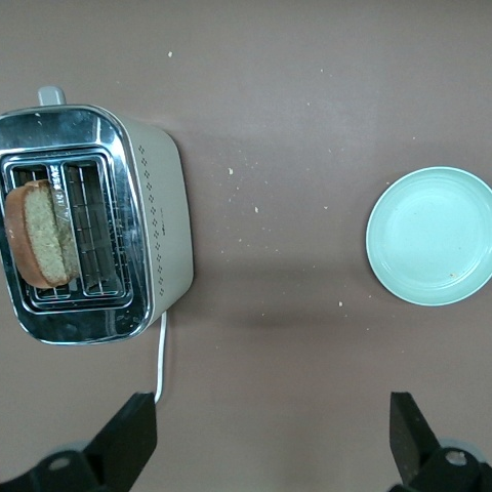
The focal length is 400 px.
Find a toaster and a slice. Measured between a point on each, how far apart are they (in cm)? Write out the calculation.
Toaster: at (113, 164), depth ≈ 39.2 cm
Slice: at (42, 246), depth ≈ 37.6 cm
Difference across the image ≈ 10.1 cm
Depth difference = 39.2 − 37.6 = 1.6 cm
Distance = √(difference across the image² + depth difference²) = √(10.1² + 1.6²) = 10.2 cm
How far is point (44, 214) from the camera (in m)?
0.387
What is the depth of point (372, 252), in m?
0.573
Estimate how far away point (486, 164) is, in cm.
56.5
